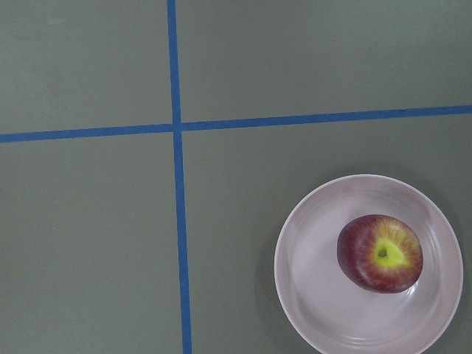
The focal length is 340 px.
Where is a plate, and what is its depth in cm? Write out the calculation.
Pixel: (316, 296)
Edges: (274, 264), (462, 264)
Span in the image = 462 - 274 = 188 px
Real span ≈ 20.1 cm
Distance = focal length · real span / span in the image = 340 · 20.1 / 188 = 36.4 cm
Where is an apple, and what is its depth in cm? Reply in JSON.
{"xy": [380, 253], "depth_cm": 31.9}
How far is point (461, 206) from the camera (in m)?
0.396
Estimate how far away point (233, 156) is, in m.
0.404
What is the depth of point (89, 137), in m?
0.406
